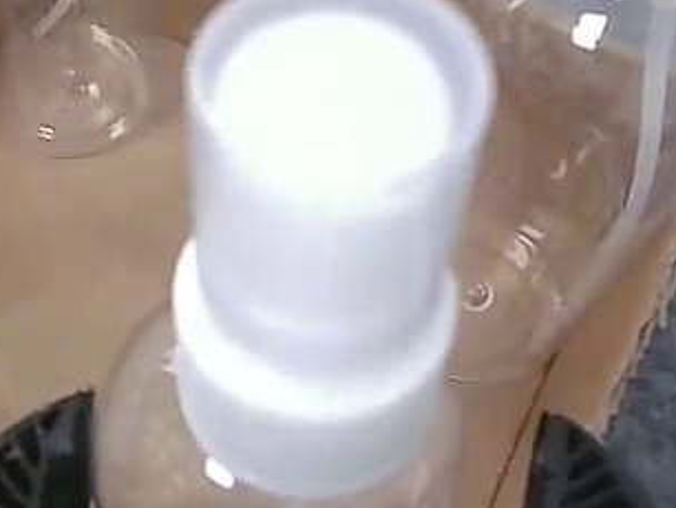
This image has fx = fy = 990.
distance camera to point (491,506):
20.3 cm.
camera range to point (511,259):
22.5 cm.
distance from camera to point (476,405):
21.5 cm.
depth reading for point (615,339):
17.9 cm.
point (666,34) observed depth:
14.2 cm.
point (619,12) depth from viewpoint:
14.2 cm.
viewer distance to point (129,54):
24.4 cm.
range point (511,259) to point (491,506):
5.4 cm.
